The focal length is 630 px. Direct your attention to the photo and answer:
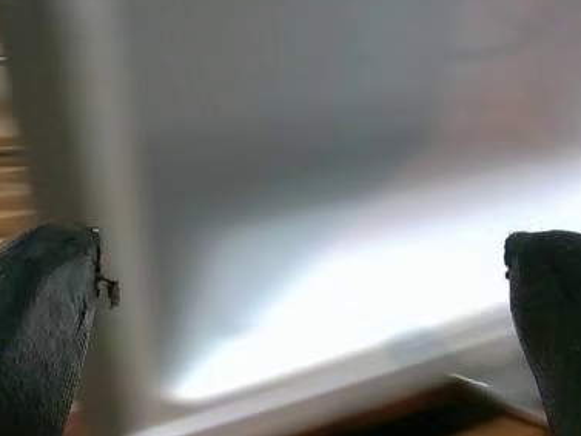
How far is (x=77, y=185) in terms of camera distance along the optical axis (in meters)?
0.208

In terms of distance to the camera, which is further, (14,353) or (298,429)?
(298,429)

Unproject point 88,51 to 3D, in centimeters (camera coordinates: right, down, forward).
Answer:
(-6.3, -5.2, 18.8)

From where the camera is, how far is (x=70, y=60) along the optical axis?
0.613 feet

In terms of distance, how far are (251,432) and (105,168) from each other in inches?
5.40

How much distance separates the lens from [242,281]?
0.349 meters

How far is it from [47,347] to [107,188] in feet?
0.471

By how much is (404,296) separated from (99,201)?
186 mm

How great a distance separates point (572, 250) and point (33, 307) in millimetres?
70

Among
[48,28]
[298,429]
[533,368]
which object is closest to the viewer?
[533,368]

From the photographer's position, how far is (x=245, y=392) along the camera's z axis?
28.2 cm

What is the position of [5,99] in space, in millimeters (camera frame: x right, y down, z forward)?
(-91, -38, 191)

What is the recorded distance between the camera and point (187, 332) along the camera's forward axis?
1.025ft

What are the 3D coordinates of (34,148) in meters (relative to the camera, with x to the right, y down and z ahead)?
(-0.084, -0.023, 0.199)

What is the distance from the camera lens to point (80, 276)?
0.291ft

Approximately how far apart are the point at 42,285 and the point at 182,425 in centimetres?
21.3

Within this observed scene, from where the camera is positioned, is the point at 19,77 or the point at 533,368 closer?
the point at 533,368

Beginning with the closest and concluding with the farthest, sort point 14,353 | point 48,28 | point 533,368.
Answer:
point 14,353, point 533,368, point 48,28

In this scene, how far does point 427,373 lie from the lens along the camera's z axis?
29.9 centimetres

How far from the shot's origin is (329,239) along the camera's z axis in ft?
1.271

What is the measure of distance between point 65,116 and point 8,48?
2.7cm

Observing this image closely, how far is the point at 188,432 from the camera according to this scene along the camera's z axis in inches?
10.59

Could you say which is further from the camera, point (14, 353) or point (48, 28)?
point (48, 28)
